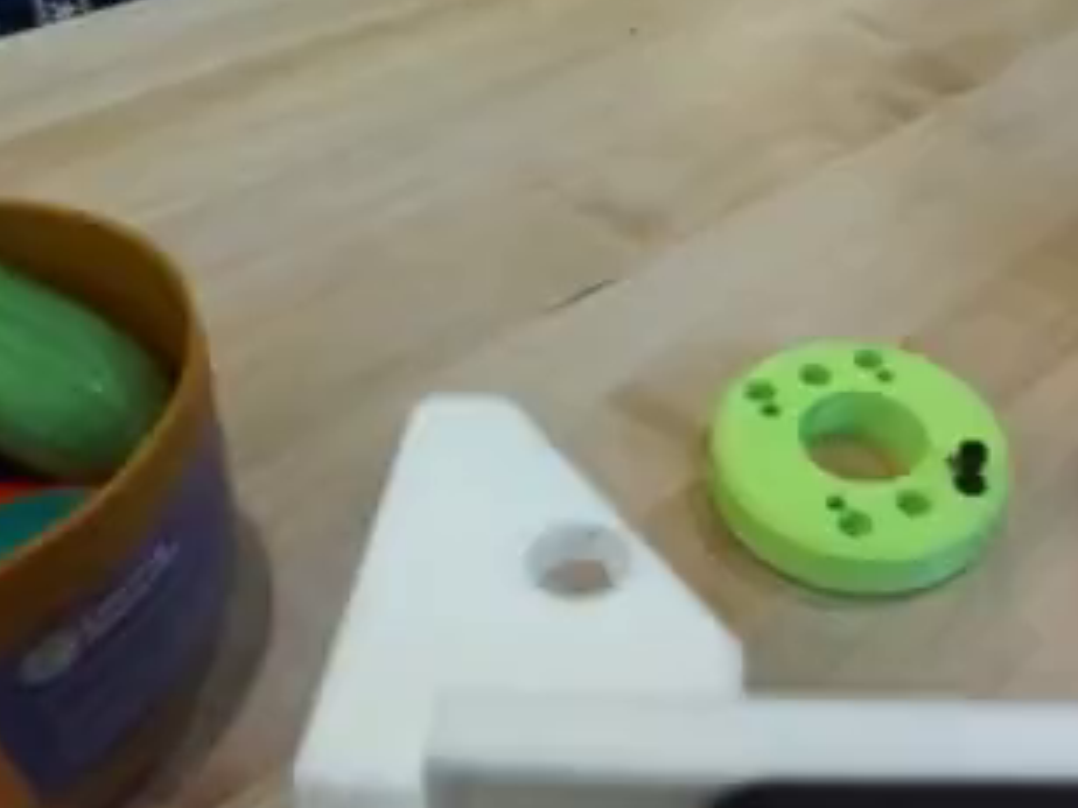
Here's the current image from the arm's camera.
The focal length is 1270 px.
the bright-green disc camera range: 13.8 in
the bright-green disc width (real): 3.4 in
